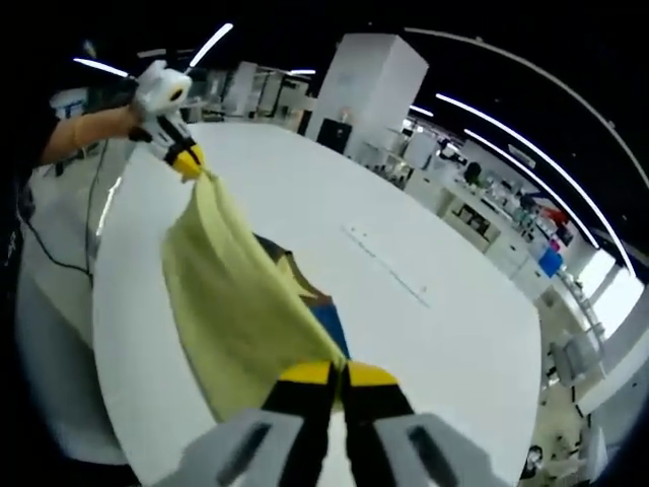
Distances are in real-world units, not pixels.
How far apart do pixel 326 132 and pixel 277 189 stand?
8.041 feet

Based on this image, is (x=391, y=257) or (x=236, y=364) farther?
(x=391, y=257)

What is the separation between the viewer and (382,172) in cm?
275.7

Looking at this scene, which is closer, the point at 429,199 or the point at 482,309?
the point at 482,309

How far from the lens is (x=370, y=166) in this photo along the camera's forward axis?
284.8 centimetres

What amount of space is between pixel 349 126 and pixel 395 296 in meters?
2.74

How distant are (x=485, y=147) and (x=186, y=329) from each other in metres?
6.87

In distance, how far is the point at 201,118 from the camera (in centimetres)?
338.0

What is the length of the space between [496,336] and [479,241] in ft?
12.57

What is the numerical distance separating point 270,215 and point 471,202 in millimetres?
2170

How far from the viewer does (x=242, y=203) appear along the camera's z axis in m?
0.49

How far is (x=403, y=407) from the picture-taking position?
0.06 m

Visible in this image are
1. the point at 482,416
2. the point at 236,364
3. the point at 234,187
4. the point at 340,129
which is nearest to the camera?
the point at 236,364

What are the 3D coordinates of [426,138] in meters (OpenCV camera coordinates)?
(1.047, -1.406, 1.997)

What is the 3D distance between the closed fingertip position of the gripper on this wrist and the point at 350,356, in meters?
0.17

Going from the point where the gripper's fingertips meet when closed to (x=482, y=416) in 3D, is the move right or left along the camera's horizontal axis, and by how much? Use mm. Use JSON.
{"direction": "right", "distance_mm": 248}

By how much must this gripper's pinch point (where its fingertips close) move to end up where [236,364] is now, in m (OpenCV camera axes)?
(-0.105, 0.044, 0.044)

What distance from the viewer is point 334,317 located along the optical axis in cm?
32.0

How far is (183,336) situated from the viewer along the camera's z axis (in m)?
0.21

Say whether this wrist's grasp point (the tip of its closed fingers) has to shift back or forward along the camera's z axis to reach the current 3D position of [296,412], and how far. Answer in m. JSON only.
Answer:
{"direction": "back", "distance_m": 0.065}

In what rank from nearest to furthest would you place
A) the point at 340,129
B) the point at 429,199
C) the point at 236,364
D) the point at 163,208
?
the point at 236,364
the point at 163,208
the point at 429,199
the point at 340,129

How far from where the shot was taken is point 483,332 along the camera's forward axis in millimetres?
399

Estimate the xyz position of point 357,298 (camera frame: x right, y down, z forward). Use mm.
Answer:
(40, 67, 372)

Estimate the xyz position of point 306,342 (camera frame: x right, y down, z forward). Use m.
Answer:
(-0.018, 0.052, 0.128)

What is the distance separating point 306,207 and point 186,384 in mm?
499

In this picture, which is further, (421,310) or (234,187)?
(234,187)

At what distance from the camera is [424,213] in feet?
2.83
